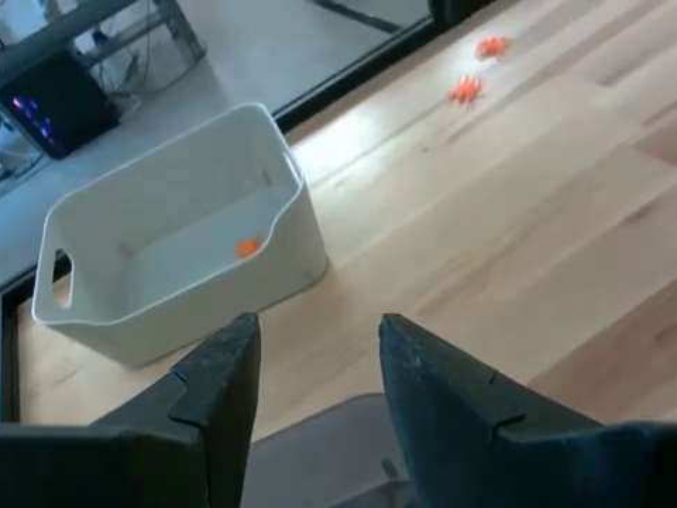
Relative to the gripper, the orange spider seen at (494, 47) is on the right.
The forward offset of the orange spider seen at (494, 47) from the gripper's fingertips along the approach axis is 14.6 inches.
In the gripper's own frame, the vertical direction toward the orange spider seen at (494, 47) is up.
